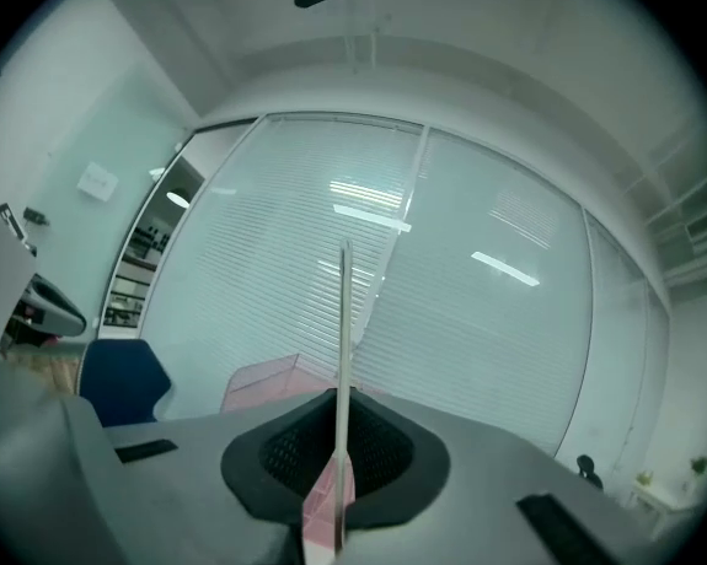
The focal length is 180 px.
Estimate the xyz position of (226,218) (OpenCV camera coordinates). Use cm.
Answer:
(-64.2, -33.8, 80.6)

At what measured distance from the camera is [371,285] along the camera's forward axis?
64.8cm

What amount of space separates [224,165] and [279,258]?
0.887 m

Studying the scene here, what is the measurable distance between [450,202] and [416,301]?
49.1 centimetres

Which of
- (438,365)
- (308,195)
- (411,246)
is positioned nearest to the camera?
(438,365)

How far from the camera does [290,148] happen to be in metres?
0.932

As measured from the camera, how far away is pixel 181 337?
2.088ft

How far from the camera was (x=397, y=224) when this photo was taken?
2.364 feet

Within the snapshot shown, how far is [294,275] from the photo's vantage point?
2.264 feet

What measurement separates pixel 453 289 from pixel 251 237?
2.821ft

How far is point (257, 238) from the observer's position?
75.3 cm

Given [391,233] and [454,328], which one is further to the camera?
[391,233]

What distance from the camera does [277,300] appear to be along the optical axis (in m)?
0.665

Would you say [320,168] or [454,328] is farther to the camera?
[320,168]

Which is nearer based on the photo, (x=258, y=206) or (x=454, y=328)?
(x=454, y=328)

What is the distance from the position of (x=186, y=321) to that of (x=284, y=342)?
526 mm

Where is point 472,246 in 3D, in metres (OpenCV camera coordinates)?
(0.483, -0.149, 0.680)

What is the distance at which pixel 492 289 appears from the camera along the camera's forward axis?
2.053ft

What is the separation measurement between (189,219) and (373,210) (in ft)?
3.392

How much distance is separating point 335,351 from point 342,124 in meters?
1.294

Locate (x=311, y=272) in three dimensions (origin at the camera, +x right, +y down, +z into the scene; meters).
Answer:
(-0.158, -0.040, 0.689)

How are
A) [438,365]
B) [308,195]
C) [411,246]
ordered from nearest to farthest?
[438,365] < [411,246] < [308,195]

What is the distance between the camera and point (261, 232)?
2.498ft
